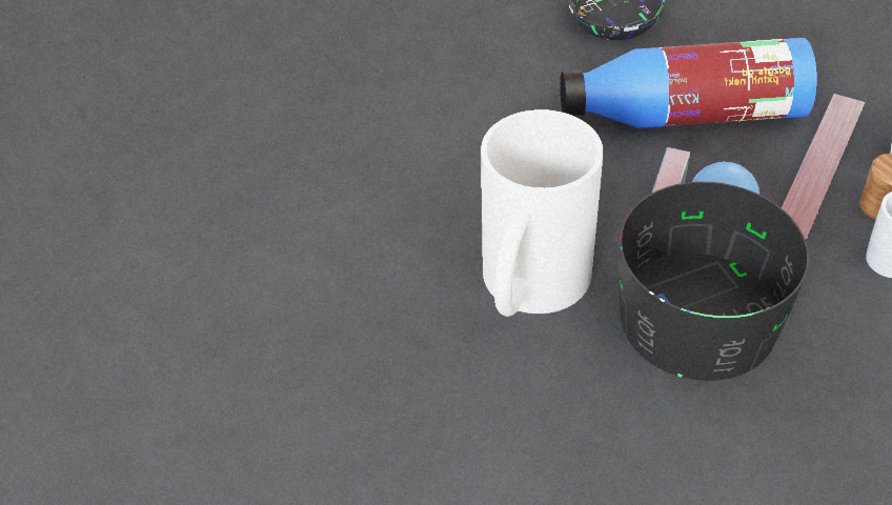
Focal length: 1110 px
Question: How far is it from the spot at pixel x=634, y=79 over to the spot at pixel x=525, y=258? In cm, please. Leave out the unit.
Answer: 17.5

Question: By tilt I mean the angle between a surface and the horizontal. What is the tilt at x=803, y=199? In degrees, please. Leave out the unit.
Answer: 0

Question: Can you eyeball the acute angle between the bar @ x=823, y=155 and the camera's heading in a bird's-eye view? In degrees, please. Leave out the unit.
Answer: 30

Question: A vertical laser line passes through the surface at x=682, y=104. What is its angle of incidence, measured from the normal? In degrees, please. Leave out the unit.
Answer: 78

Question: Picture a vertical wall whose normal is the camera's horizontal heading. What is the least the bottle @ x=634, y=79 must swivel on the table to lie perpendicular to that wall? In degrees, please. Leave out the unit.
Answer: 88

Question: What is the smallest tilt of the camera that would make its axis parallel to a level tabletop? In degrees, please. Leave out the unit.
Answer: 47

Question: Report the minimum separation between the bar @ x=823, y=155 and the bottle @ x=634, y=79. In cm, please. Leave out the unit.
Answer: 1.1

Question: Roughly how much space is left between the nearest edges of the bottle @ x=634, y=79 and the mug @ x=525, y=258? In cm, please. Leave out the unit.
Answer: 9.1

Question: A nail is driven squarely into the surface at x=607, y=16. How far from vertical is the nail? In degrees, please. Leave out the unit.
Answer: 0

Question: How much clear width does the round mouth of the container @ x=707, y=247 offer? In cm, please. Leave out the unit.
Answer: 9.9

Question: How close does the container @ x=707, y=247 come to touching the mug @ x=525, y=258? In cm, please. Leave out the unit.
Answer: 1.6

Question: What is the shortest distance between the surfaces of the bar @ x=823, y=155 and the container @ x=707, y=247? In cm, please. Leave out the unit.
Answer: 3.6

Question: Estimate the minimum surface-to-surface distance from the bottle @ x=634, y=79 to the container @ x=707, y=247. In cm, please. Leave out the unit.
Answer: 10.4

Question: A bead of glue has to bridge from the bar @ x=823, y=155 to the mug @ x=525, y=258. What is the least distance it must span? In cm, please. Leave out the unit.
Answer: 11.4

